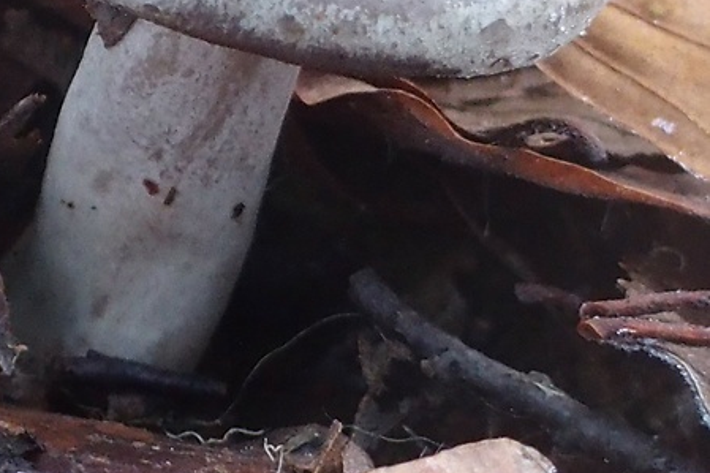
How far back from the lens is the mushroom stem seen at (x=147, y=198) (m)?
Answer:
0.167 meters
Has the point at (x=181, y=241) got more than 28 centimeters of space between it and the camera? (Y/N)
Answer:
N
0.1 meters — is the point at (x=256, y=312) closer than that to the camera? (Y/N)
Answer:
N
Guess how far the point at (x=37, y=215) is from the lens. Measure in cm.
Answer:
17.4 centimeters
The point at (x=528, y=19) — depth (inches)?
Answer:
5.4 inches
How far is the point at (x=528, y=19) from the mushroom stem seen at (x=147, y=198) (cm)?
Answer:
4.3 centimeters
